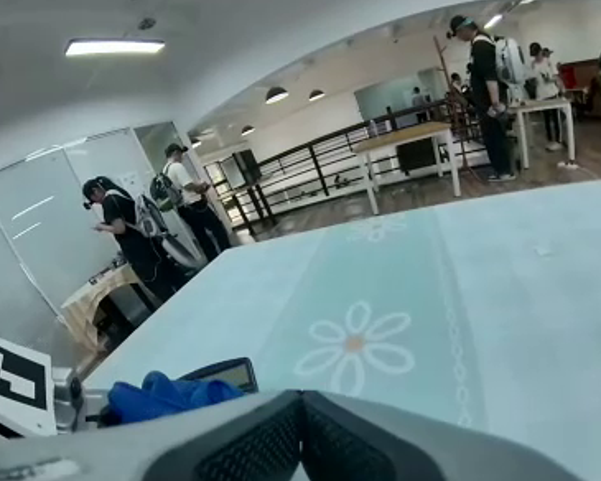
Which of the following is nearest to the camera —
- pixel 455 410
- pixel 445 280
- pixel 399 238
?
pixel 455 410

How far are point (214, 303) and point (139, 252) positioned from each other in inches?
69.43

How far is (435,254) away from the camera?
421 mm

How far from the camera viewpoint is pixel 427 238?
0.479 m

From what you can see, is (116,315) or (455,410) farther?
(116,315)

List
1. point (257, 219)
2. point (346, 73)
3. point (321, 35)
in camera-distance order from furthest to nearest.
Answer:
1. point (346, 73)
2. point (257, 219)
3. point (321, 35)

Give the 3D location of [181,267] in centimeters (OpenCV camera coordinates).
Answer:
(-114.5, 24.8, 225.3)

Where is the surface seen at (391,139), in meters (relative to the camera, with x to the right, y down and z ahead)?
(0.970, -1.110, 2.529)

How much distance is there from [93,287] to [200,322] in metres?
1.995

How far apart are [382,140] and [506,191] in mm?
1394

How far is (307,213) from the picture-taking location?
377.1 cm

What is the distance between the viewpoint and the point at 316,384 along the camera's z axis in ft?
0.873

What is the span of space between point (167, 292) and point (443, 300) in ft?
7.458

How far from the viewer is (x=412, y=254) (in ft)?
1.469

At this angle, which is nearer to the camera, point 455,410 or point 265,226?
point 455,410

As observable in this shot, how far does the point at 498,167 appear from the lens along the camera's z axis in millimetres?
2299

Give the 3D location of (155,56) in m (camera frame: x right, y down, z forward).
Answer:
(-2.406, -3.127, 3.382)

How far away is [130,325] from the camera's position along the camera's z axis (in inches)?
91.66

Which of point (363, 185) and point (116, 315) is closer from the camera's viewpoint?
point (116, 315)

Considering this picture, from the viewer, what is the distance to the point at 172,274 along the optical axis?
2159 millimetres

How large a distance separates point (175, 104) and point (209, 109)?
721 millimetres

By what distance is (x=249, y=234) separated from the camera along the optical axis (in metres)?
3.896

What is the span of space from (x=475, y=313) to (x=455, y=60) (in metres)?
7.926
